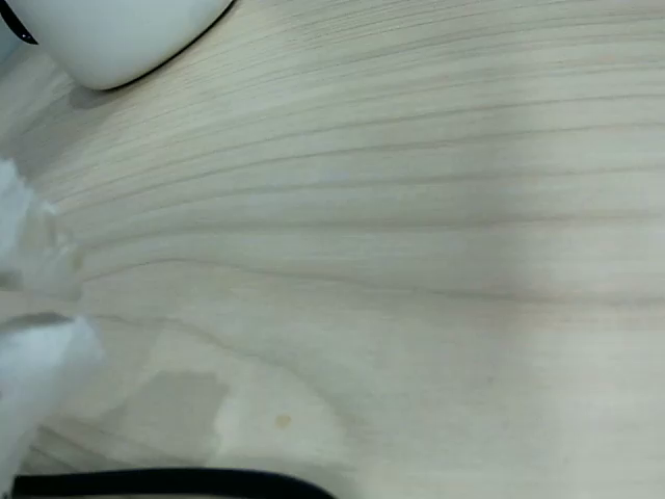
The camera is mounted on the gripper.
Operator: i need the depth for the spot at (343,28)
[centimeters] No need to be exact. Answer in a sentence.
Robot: Seen from the camera, the spot at (343,28) lies at a depth of 14cm.
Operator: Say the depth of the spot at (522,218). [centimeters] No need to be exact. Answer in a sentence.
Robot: The depth of the spot at (522,218) is 9cm.
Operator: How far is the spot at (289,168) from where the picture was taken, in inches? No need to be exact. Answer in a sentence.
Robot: The estimated depth of the spot at (289,168) from the camera is 5in.
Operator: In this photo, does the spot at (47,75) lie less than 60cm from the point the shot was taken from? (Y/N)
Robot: Y.
